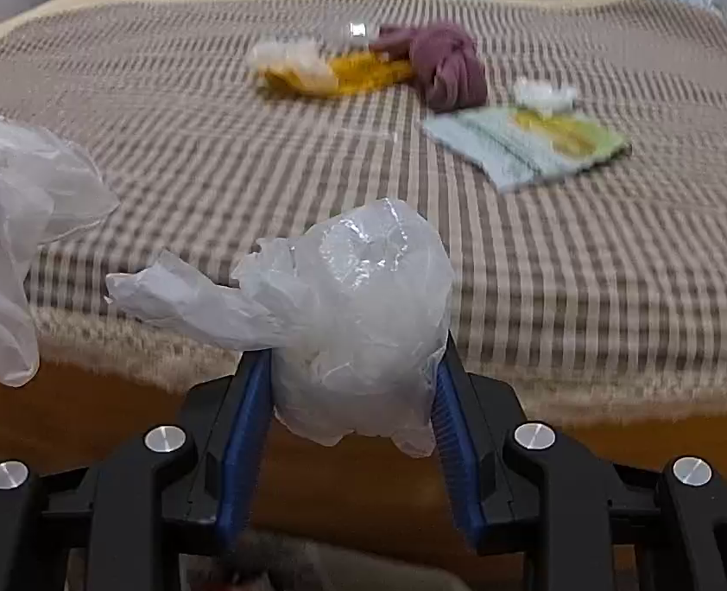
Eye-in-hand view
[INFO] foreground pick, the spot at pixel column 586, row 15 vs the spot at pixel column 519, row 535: the spot at pixel column 519, row 535
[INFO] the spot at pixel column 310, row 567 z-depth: 42.1 cm
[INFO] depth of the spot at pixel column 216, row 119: 41.1 cm
